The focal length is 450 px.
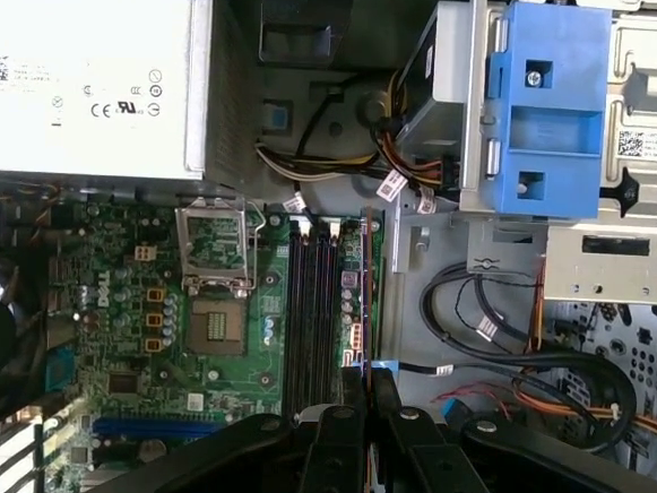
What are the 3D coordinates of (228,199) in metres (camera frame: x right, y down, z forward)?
(-0.067, -0.032, 0.301)

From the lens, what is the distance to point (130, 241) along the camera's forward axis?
32.6cm

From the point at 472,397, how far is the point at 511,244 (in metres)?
0.127

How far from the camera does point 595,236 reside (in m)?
0.182

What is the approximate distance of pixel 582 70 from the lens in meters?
0.169

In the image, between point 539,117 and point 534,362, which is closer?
point 539,117

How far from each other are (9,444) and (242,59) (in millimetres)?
297

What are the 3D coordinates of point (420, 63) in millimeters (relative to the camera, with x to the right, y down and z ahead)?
(44, -88, 212)

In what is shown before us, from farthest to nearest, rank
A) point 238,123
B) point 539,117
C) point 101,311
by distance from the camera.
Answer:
point 101,311 → point 238,123 → point 539,117

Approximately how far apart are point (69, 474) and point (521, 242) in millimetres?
367

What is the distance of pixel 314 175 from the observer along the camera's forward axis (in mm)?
324

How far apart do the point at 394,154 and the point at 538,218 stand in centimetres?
12.3

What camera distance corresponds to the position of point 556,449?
95 millimetres

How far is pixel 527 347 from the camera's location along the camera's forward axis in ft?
1.031

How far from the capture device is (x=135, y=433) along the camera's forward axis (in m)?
0.332

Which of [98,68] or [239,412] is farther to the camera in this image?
[239,412]

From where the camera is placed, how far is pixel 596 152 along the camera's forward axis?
0.563 feet

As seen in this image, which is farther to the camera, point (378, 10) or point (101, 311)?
point (101, 311)

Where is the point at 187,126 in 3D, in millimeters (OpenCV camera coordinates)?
(-57, -49, 182)

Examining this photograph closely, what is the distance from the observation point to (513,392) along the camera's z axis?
31.8 centimetres

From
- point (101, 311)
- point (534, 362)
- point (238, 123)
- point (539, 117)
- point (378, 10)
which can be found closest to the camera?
point (539, 117)

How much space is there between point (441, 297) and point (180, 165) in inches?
9.00

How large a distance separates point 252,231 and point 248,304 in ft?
0.183
